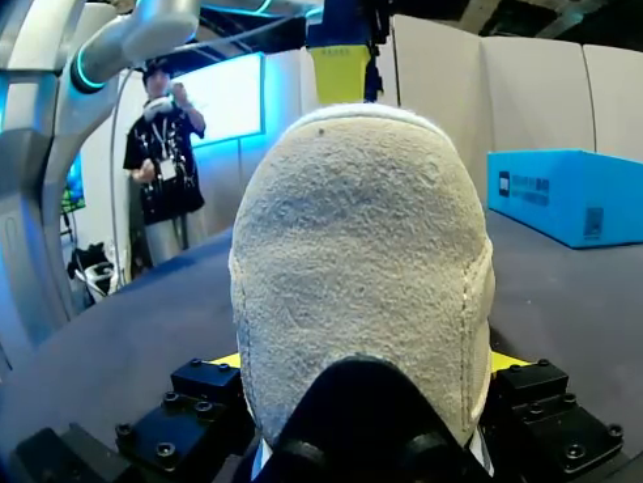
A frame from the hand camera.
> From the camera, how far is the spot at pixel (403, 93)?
1.42 m
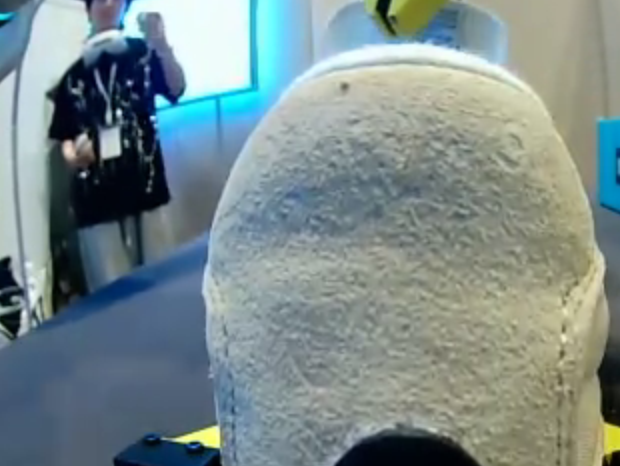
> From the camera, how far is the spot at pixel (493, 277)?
0.06 m
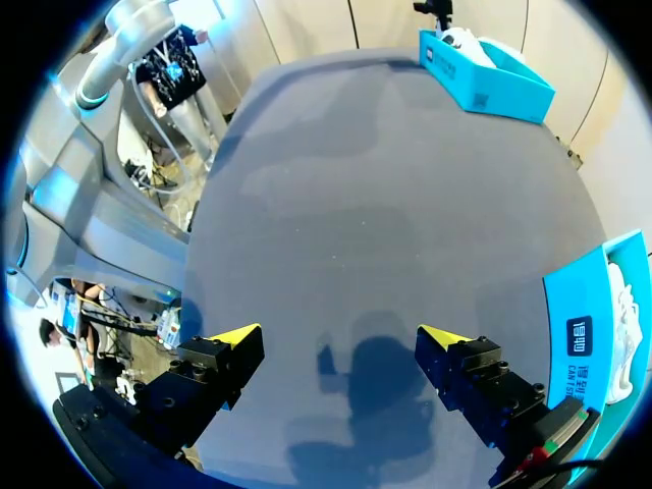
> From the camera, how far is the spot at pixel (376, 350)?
0.25 m
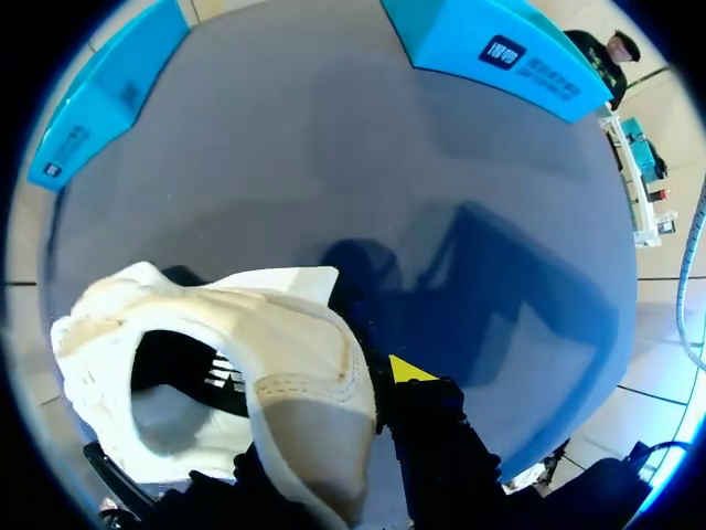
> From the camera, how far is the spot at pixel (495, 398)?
0.21 m
